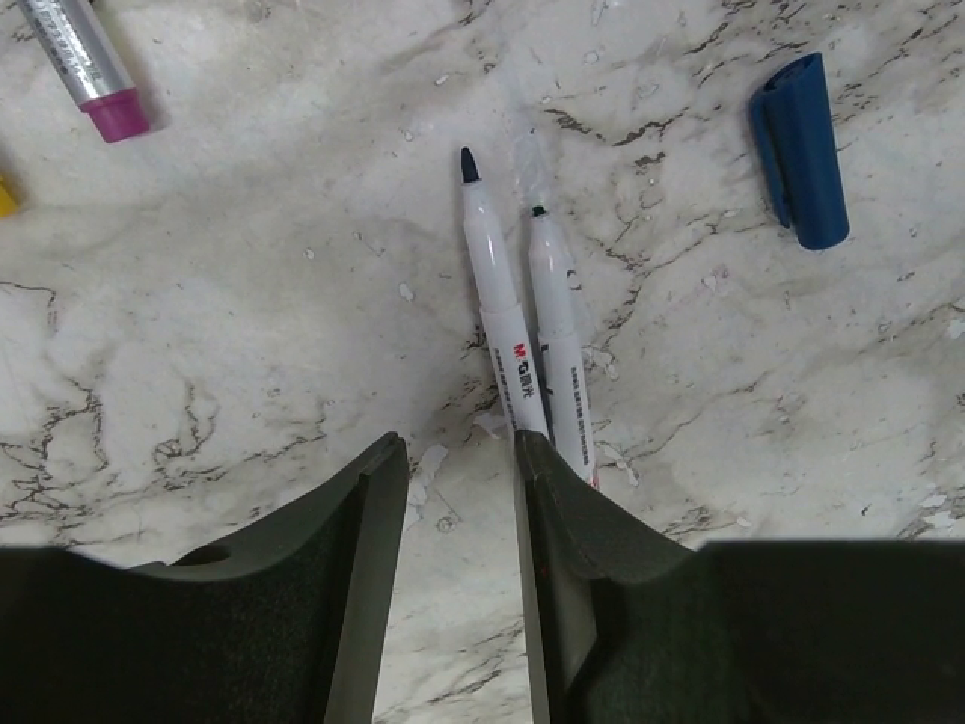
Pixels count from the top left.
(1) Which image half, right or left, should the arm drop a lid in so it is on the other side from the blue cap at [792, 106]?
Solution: left
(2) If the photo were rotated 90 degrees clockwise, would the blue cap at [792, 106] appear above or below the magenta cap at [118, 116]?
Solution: below
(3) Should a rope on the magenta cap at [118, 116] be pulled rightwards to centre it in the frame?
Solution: yes
